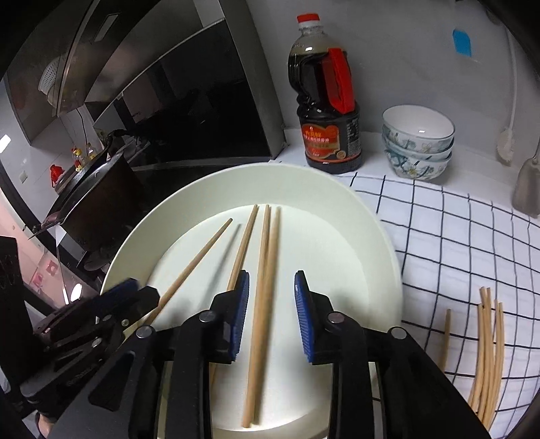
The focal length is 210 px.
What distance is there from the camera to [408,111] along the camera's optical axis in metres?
0.23

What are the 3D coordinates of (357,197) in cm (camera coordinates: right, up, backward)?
(7.2, 2.8, -16.1)

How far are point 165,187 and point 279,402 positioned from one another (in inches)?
20.16

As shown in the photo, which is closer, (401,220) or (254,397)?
(254,397)

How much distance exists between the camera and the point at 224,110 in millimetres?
341

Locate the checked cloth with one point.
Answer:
[455,236]

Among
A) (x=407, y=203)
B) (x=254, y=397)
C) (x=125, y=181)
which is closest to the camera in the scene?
(x=254, y=397)

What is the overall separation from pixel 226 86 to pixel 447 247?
414mm

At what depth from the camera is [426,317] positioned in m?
0.15

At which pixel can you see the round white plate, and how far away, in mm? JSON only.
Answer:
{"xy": [371, 216], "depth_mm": 144}

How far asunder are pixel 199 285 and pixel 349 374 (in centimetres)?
19.8

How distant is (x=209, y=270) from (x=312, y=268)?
0.12m

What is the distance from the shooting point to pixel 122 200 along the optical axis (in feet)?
0.89

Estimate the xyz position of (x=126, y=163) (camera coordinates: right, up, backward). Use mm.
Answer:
(-256, 119, -288)

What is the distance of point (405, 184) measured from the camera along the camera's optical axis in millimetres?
244

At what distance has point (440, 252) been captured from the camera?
0.596 ft

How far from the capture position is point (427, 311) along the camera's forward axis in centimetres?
15.0

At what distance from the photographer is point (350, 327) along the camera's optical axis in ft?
0.23

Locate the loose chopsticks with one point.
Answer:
(486,354)

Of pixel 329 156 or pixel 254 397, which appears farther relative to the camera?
pixel 329 156
